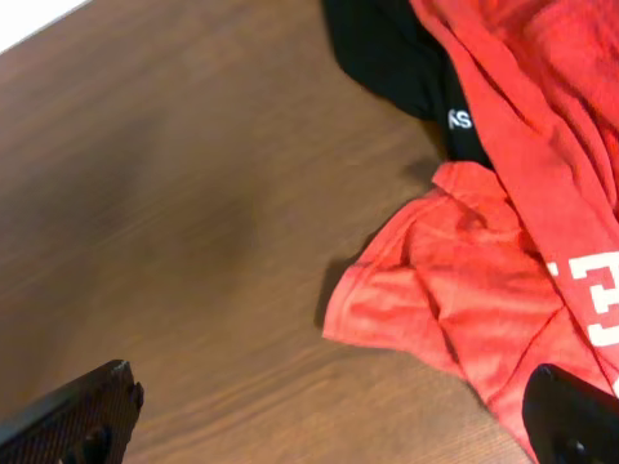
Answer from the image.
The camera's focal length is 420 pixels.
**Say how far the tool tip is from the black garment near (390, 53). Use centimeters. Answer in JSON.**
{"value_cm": 29}

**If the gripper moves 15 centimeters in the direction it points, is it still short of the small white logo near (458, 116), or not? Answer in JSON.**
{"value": true}

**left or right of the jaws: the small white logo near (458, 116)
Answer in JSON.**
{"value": "right"}

